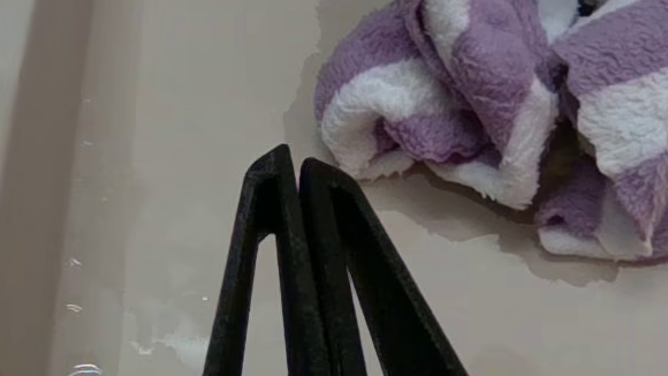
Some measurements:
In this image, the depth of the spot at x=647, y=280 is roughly 250 millimeters.
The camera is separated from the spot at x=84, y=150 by 271 millimeters.
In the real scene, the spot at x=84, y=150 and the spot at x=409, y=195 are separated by 121 millimeters, point to point.
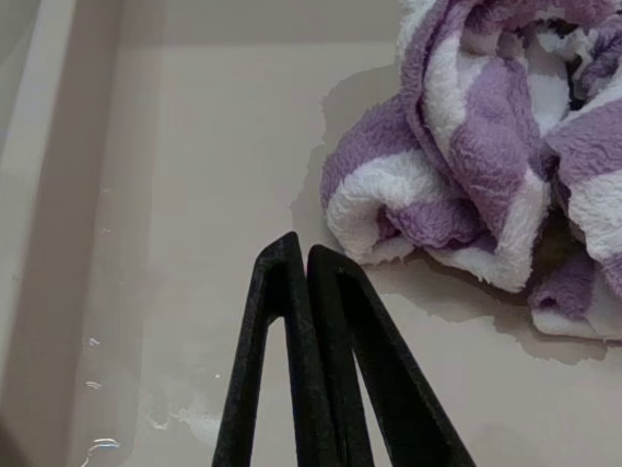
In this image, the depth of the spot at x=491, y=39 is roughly 245 millimeters.
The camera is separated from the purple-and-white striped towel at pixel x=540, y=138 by 252 millimeters.
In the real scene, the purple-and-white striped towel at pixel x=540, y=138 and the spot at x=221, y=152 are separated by 131 millimeters, point to point.
